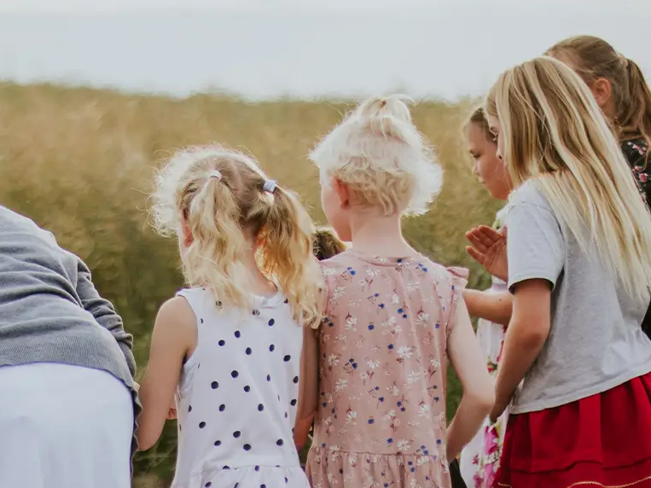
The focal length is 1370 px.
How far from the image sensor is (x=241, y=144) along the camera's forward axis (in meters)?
11.6

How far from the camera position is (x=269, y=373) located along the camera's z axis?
3.37m

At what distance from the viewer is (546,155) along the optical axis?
382 centimetres

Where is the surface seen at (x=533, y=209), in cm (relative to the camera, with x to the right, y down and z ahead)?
(56, -9, 372)

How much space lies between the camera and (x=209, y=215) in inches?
133

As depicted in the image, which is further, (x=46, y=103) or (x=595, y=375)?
(x=46, y=103)

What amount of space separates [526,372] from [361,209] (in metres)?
0.66

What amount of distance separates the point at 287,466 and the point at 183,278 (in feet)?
16.4

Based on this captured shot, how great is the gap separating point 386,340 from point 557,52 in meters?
1.27

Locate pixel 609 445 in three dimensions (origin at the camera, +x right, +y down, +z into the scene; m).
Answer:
(0.76, 0.54, 3.71)

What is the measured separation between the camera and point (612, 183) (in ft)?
12.5

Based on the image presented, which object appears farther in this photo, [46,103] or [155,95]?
[155,95]

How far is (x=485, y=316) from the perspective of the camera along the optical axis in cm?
424

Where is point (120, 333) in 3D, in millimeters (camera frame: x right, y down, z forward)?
(-506, 220, 3346)

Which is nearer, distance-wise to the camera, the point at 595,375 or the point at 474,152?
the point at 595,375

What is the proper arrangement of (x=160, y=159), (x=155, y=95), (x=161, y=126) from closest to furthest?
1. (x=160, y=159)
2. (x=161, y=126)
3. (x=155, y=95)

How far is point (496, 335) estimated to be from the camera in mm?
4570

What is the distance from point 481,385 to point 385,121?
0.73m

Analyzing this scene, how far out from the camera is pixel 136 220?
8.61 meters

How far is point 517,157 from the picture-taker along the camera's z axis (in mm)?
3869

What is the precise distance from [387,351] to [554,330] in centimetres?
54

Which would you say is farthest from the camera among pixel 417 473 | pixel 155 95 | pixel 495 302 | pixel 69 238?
pixel 155 95

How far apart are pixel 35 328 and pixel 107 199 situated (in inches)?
240
